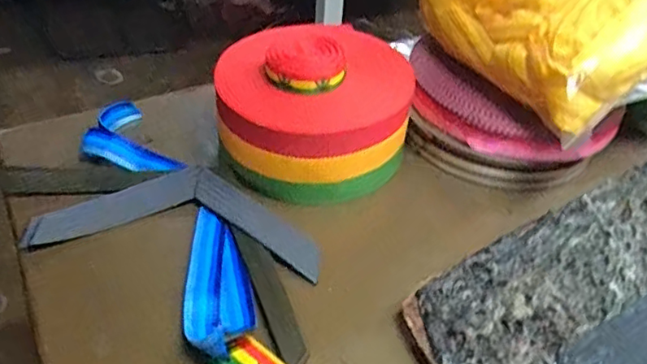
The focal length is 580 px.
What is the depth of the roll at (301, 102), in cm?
51.1
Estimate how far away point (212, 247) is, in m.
0.458
